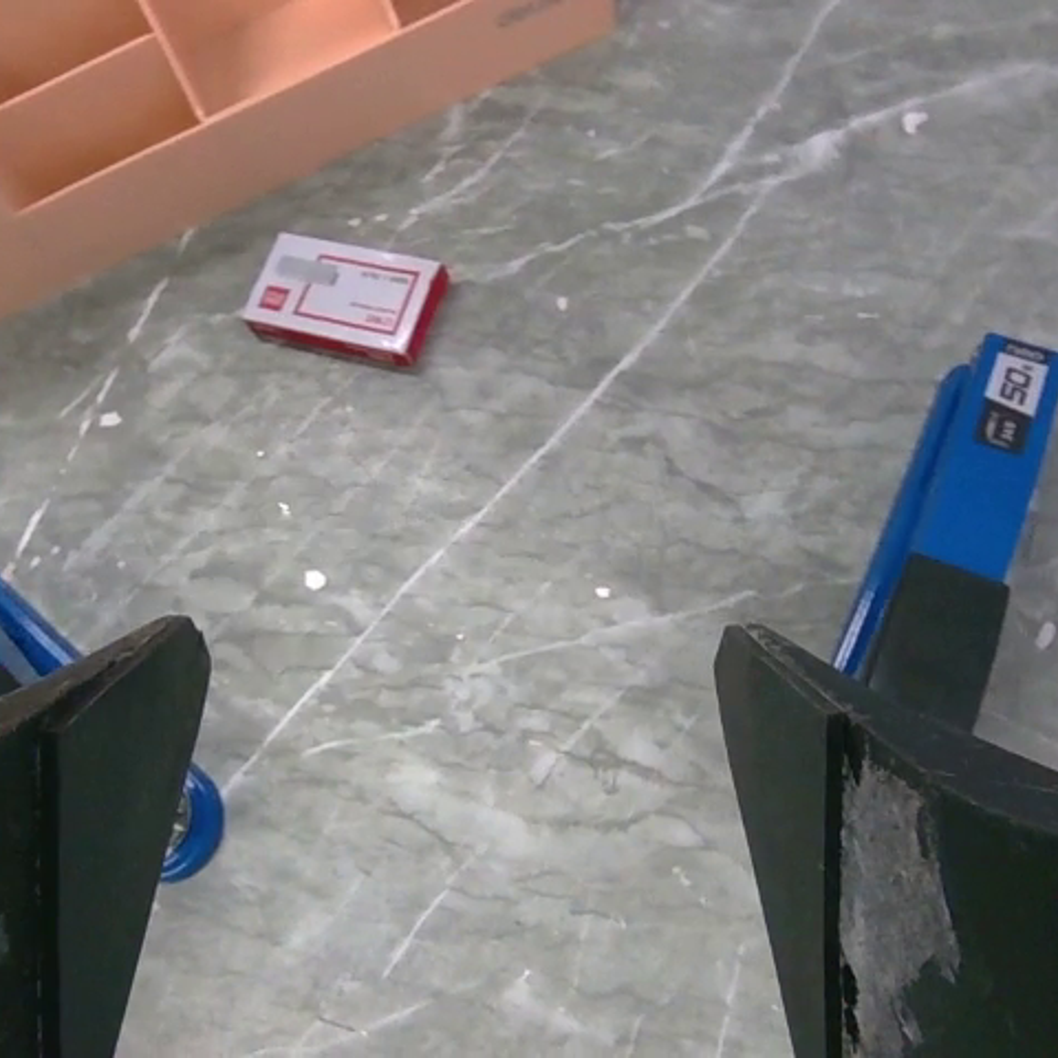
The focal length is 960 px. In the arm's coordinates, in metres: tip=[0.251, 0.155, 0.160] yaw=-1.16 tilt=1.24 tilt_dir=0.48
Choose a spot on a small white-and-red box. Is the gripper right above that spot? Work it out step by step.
Small white-and-red box: at (344, 298)
Spot straight below the gripper: (578, 763)
Gap right in the image ≈ -0.080 m
Gap up in the image ≈ 0.167 m
Image right, in the arm's axes = (cos(yaw), sin(yaw)) = (cos(-1.16), sin(-1.16)) = (0.399, -0.917)
Image up, in the arm's axes = (-sin(yaw), cos(yaw)) = (0.917, 0.399)
Move = gap right × image right + gap up × image up = -0.080 × (0.399, -0.917) + 0.167 × (0.917, 0.399) = (0.121, 0.140) m
Target = tip + move = (0.251, 0.155) + (0.121, 0.140) = (0.372, 0.295) m
Distance to move = √(0.121² + 0.140²) = 0.185 m
Lined up (within 0.02 m)? 0.185 ≥ 0.02, so no
